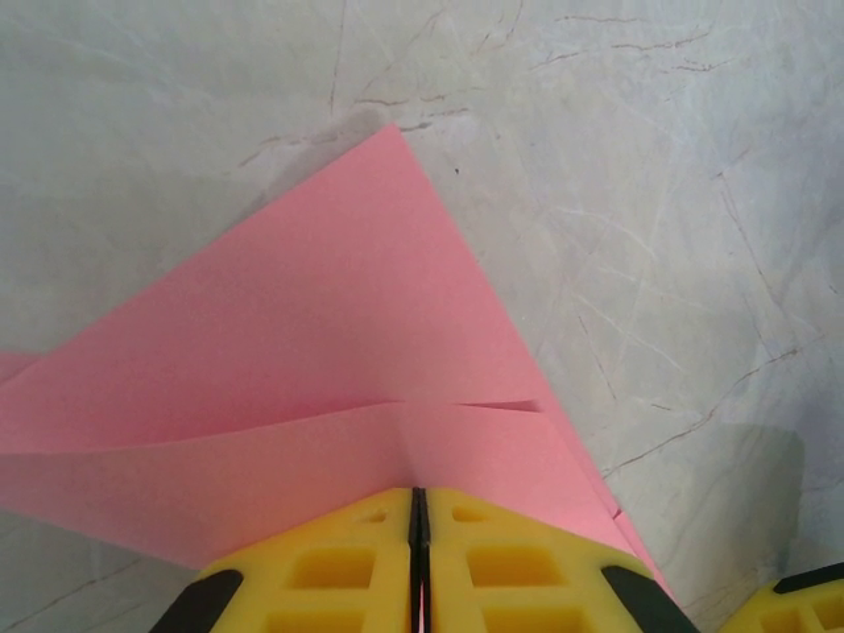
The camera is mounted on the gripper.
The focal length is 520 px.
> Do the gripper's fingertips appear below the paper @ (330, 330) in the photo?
yes
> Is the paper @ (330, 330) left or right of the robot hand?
left
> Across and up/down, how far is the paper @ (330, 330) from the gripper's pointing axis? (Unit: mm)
14 millimetres to the left / 34 millimetres up
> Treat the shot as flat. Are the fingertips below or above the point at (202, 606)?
above
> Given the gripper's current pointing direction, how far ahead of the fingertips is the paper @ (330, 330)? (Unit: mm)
6 millimetres
